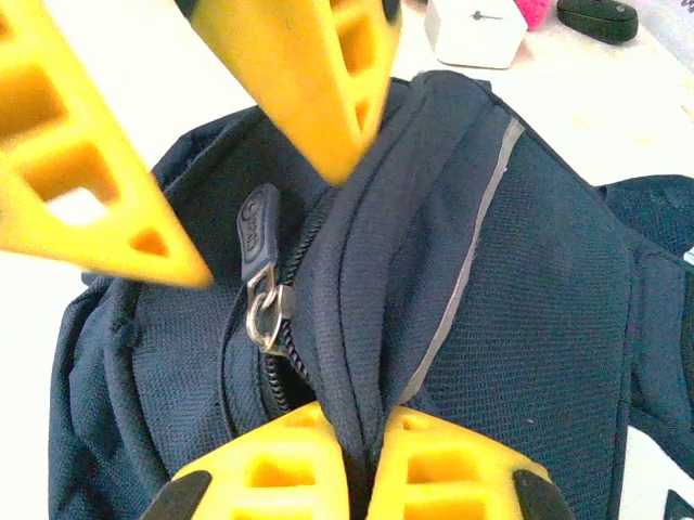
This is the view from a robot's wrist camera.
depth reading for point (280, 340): 88 millimeters
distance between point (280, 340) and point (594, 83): 512 millimeters
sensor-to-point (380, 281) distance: 87 millimeters
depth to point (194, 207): 132 millimeters
